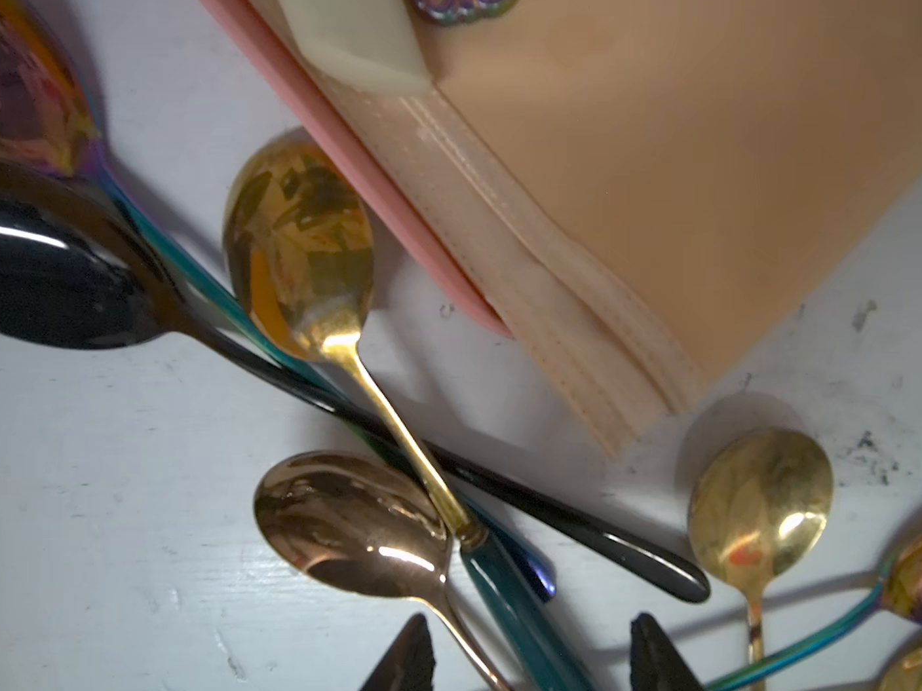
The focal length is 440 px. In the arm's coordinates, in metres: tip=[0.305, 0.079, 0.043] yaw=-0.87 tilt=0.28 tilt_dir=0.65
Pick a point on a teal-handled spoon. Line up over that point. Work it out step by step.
Teal-handled spoon: at (502, 588)
Where the gripper would land: (523, 573)
Error right in the image ≈ -0.006 m
Error up in the image ≈ -0.003 m
Image right, in the arm's axes = (cos(yaw), sin(yaw)) = (cos(-0.87), sin(-0.87)) = (0.645, -0.764)
Image up, in the arm's axes = (-sin(yaw), cos(yaw)) = (0.764, 0.645)
Move = error right * image right + error up * image up = -0.006 * (0.645, -0.764) + (-0.003) * (0.764, 0.645) = (-0.006, 0.003) m
New position = tip + move = (0.305, 0.079) + (-0.006, 0.003) = (0.299, 0.082) m
Distance to move = sqrt((-0.006)^2 + 0.003^2) = 0.007 m
Already lined up (within 0.02 m)? 0.007 < 0.02, so yes
